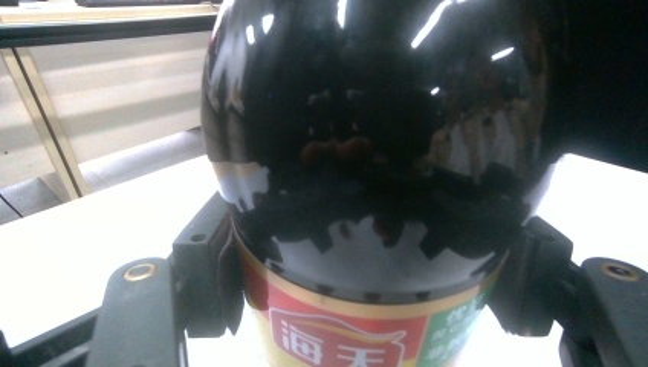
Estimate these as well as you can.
The point at column 586, row 242 sits 259 millimetres from the camera.
From where the picture was taken, the point at column 596, row 187 is about 331 millimetres away.
Measured from the camera, the point at column 306, row 130 is 46 millimetres away.
Between the point at column 586, row 242 and the point at column 29, row 259, the distance is 439 millimetres.
In camera coordinates, the point at column 123, row 248 has a depth of 244 millimetres.
The distance from the camera to the point at column 29, row 259 minus the distance to the point at column 392, row 23 comes out to 218 millimetres.
